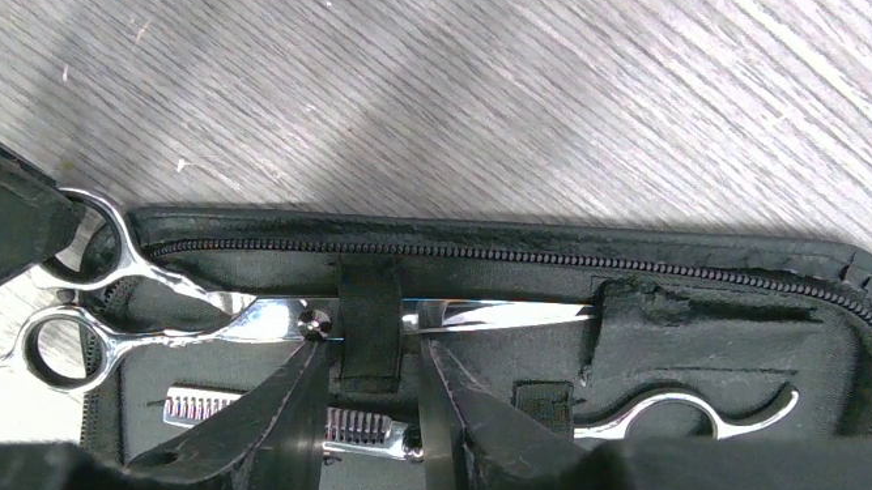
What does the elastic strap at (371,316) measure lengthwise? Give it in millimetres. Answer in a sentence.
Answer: The longest visible dimension of the elastic strap at (371,316) is 35 millimetres.
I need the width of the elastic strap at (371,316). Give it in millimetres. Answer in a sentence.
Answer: From the image, the width of the elastic strap at (371,316) is estimated at 15 millimetres.
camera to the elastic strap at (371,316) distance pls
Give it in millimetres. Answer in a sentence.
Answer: Measured from the camera, the elastic strap at (371,316) is 143 millimetres away.
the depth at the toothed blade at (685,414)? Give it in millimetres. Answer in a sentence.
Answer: The z-distance from the camera to the toothed blade at (685,414) is 155 millimetres.
